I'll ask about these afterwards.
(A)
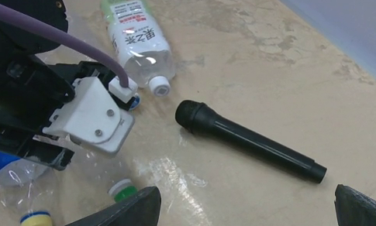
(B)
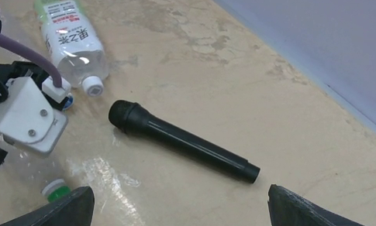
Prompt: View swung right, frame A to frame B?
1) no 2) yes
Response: 2) yes

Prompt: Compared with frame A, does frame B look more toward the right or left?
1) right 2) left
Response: 1) right

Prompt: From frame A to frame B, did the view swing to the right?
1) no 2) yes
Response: 2) yes

